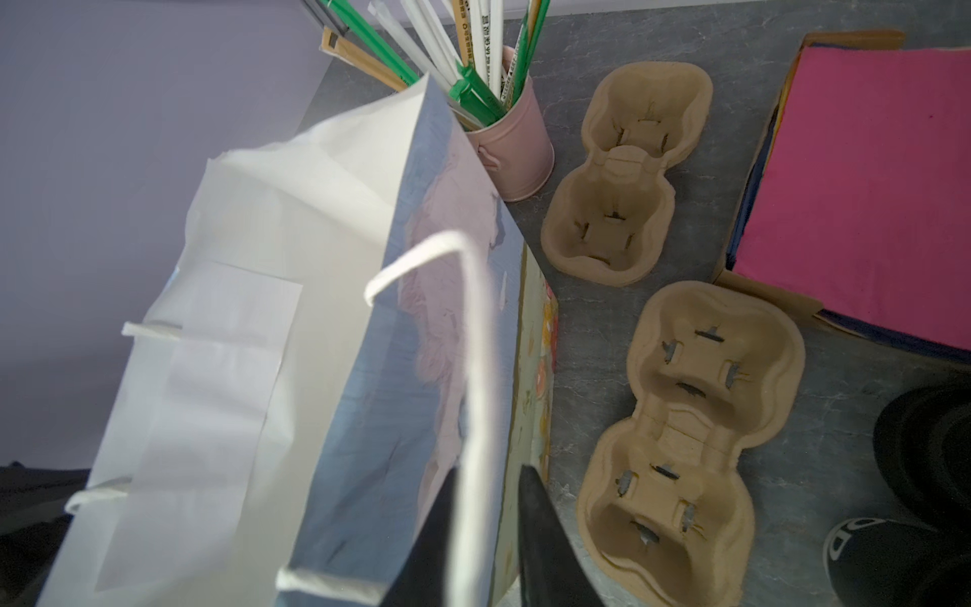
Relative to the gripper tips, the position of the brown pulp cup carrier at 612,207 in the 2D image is higher.
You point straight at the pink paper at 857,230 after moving 10.1 inches right and 0.7 inches up.
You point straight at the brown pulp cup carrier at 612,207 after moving 4.9 inches right and 0.2 inches up.
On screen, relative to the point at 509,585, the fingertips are higher.
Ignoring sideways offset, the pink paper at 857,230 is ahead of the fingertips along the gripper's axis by 6.4 inches.
